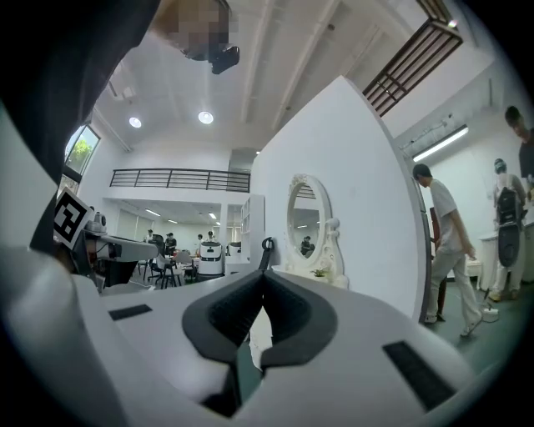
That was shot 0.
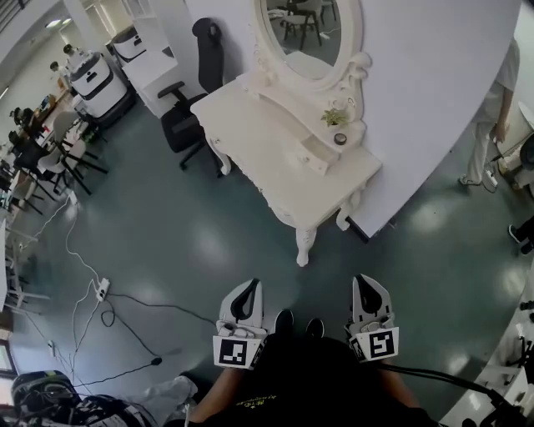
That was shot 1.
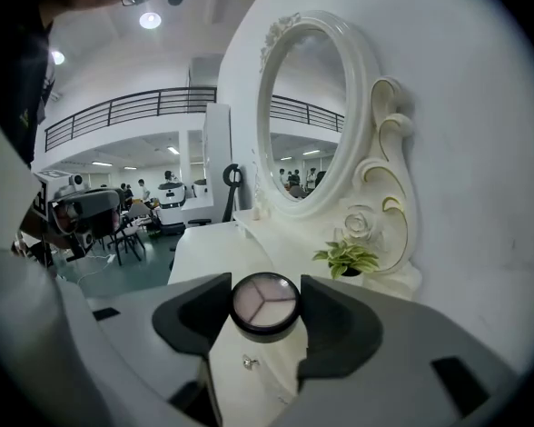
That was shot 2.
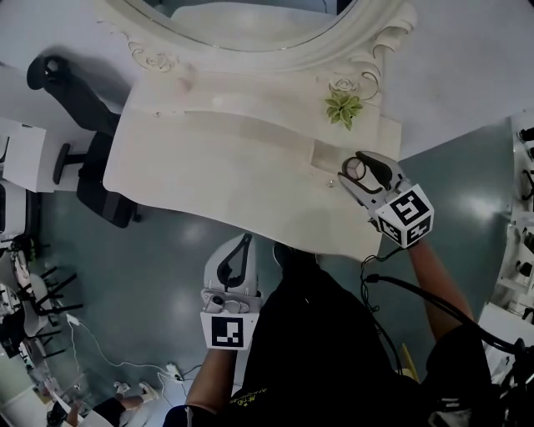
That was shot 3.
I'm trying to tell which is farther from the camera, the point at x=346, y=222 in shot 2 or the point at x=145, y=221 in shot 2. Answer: point at x=145, y=221 in shot 2
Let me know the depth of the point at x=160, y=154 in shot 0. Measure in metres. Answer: 4.13
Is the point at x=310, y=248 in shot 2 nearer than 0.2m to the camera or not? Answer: no
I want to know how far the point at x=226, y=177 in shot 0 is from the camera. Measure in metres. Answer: 4.52
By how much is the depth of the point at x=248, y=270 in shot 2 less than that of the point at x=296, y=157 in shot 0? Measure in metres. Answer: 0.71
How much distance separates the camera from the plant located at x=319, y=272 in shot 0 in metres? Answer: 0.59
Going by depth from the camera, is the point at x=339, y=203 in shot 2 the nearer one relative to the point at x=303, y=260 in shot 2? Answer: yes
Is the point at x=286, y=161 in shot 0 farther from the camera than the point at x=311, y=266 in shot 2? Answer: yes
